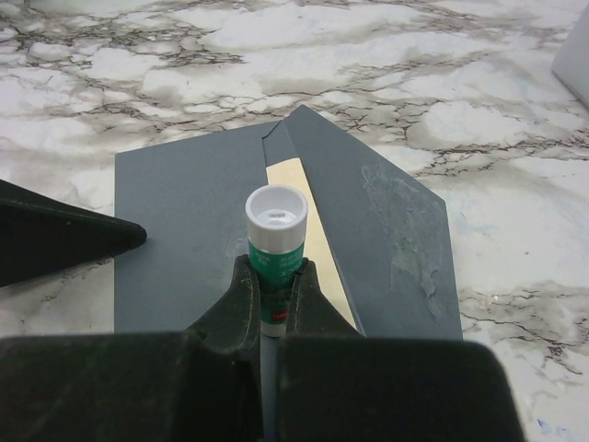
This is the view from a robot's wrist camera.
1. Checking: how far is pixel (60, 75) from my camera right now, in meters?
0.277 m
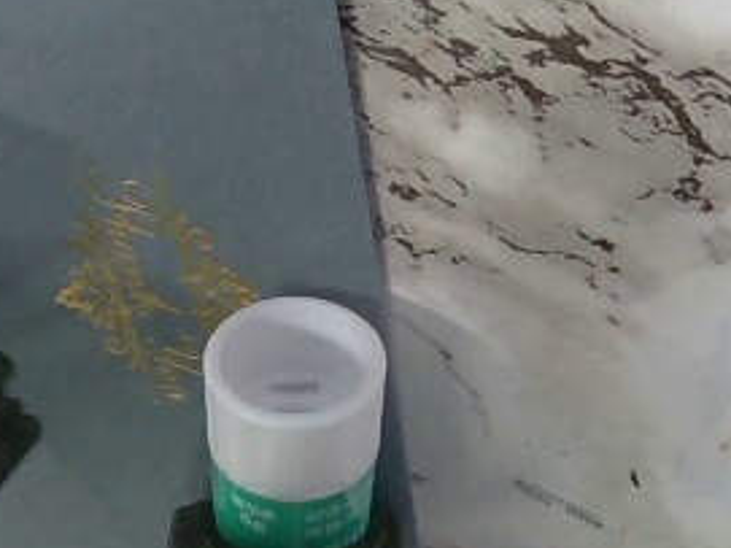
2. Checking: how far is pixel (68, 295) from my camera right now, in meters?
0.139 m
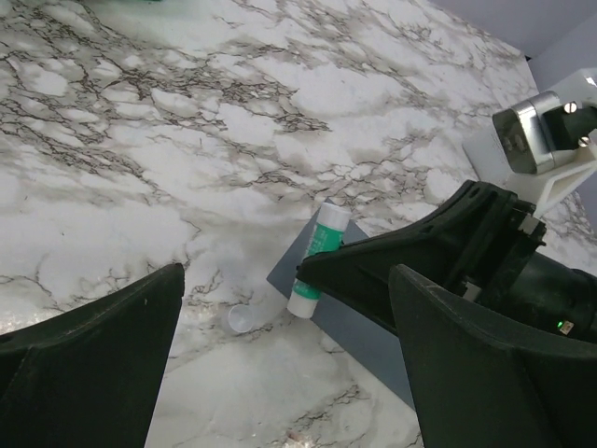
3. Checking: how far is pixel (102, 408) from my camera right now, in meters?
0.089 m
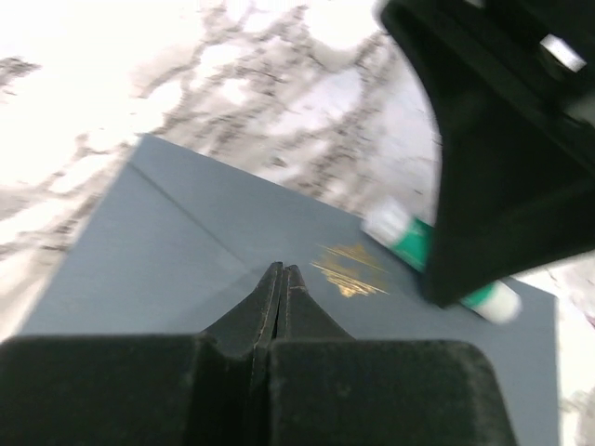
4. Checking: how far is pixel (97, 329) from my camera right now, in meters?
0.130 m
